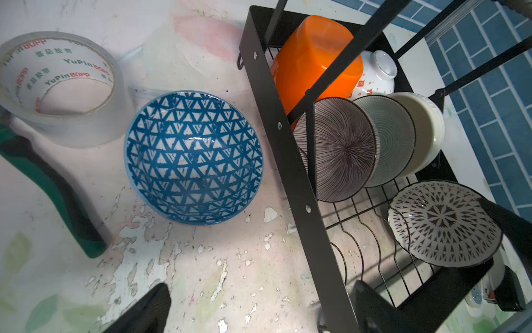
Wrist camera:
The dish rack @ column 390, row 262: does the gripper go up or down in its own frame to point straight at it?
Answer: For pointing at the dish rack @ column 390, row 262, the required vertical shift in the gripper's frame is down.
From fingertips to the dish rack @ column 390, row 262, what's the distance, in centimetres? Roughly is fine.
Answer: 30 centimeters, roughly.
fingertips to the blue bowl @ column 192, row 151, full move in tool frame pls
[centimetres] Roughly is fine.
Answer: It's 7 centimeters to the left, 2 centimeters up and 14 centimeters forward in the gripper's frame.
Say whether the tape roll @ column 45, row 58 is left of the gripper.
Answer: Yes.
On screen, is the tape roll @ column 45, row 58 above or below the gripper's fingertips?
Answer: The tape roll @ column 45, row 58 appears above the gripper's fingertips in the photo.
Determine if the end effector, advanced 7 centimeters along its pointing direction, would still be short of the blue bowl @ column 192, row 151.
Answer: Yes.
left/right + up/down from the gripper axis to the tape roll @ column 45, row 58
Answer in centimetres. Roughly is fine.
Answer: To line the gripper up with the tape roll @ column 45, row 58 in its own frame, it should move 21 centimeters to the left and 11 centimeters up.
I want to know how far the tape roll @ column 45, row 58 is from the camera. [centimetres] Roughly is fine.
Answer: Somewhere near 18 centimeters.
